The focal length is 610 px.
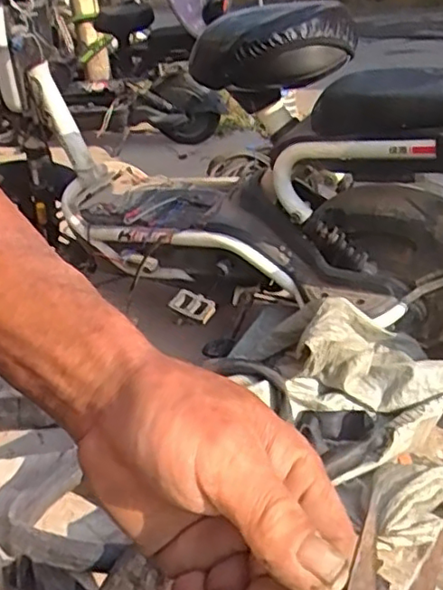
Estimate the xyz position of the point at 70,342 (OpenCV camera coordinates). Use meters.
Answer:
(-0.068, 0.021, 0.282)

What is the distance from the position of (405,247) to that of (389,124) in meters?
0.238

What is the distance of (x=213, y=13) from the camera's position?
96.30 inches

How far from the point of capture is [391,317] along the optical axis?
1033mm

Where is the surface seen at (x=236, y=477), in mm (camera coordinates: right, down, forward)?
(6, 67, 231)

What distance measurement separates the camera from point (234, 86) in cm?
96.1

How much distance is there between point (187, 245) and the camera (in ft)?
4.016

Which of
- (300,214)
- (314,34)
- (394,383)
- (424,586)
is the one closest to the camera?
(424,586)

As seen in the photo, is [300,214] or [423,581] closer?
[423,581]

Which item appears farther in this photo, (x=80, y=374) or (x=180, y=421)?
(x=80, y=374)

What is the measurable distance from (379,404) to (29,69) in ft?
3.321

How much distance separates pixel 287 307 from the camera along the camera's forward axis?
4.037 feet

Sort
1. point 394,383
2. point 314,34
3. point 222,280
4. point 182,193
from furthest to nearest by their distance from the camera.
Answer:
point 182,193 → point 222,280 → point 394,383 → point 314,34

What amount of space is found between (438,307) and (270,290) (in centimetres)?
33.5

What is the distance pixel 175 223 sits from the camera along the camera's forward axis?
1252 mm

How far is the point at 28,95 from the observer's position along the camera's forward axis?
1.372 metres

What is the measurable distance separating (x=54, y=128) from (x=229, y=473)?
1.309 meters

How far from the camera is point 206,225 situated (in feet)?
3.913

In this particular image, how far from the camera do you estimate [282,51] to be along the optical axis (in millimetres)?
892

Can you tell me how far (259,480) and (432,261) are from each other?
877 mm

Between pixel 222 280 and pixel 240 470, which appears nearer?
pixel 240 470

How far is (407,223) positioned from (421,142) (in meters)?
0.181

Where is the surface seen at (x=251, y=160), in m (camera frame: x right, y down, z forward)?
(0.087, -0.387, 1.730)
